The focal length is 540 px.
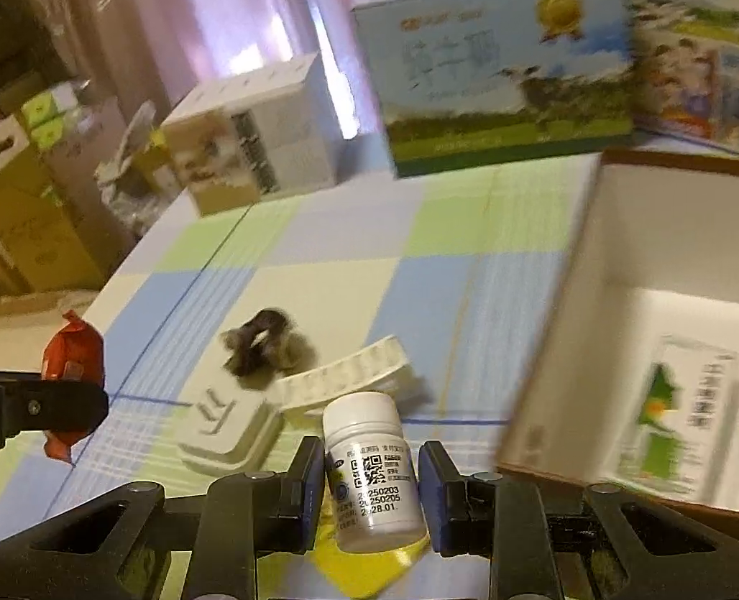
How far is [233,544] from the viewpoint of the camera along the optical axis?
0.071m

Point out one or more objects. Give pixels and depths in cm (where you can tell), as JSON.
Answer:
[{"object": "big brown box", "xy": [582, 287]}, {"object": "small white bottle", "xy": [373, 473], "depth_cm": 12.7}]

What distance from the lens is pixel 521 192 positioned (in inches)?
20.59

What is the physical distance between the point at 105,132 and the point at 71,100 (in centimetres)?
19.3

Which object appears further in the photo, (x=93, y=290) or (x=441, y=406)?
(x=93, y=290)

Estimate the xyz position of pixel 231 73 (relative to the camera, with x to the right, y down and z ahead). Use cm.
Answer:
(-43.8, -72.3, 157.1)

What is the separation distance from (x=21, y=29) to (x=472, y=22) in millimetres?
1875

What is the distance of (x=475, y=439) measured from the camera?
12.82 inches

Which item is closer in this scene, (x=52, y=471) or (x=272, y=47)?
(x=52, y=471)

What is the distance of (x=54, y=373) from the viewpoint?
185mm

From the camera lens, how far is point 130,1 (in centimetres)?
144.0

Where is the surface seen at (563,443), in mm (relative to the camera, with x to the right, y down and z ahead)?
(114, 83, 293)

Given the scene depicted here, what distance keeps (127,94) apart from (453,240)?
1646mm

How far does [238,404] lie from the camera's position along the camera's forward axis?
0.366 m

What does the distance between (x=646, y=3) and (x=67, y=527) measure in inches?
24.69

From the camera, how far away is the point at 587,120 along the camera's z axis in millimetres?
523

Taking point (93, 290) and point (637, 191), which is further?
point (93, 290)

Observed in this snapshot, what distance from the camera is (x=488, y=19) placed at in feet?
1.533
